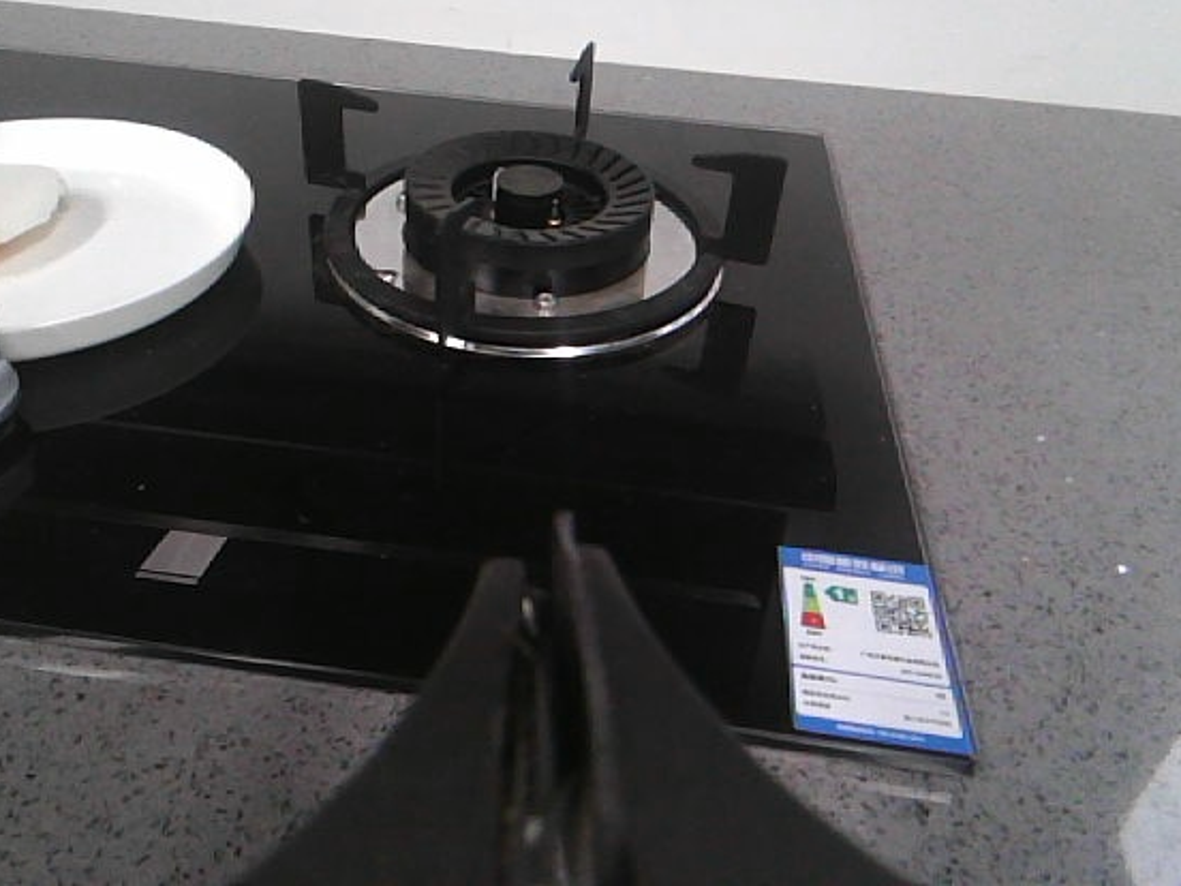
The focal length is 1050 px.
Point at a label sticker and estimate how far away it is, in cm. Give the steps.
Position in the image: (873, 677)
Edges: (790, 659), (945, 644)
Apparent size = sqrt((945 - 790)^2 + (659 - 644)^2) = 156 px
Real size ≈ 4.6 cm
Depth = focal length * real size / apparent size = 1050 * 4.6 / 156 = 31.0 cm
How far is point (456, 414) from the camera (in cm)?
37.9
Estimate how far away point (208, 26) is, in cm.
71.9
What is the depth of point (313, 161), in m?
0.493
